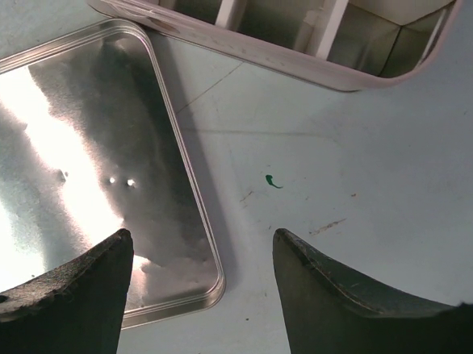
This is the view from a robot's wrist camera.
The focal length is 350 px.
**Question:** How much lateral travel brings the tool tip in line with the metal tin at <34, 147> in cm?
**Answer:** 10.8 centimeters to the left.

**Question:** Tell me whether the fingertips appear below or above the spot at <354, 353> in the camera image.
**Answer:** In the camera image, the fingertips are above the spot at <354, 353>.

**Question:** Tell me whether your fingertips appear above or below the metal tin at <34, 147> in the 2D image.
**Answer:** In the 2D image, the fingertips are below the metal tin at <34, 147>.

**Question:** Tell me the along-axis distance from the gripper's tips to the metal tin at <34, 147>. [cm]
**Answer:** That'd be 8.4 centimeters.

